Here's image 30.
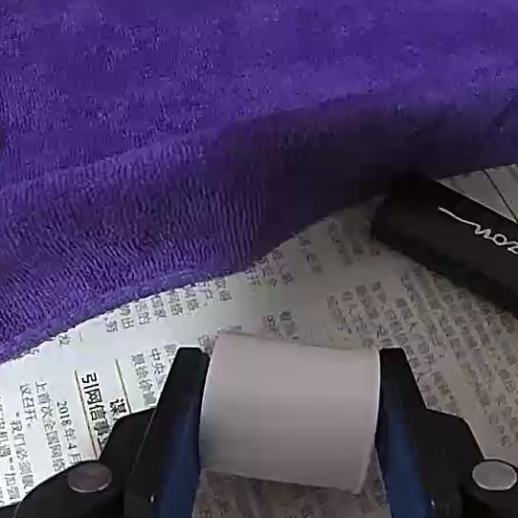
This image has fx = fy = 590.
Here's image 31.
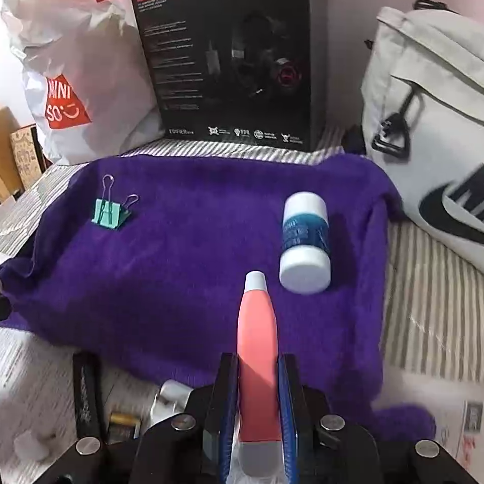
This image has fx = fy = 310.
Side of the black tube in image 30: right.
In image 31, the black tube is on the left.
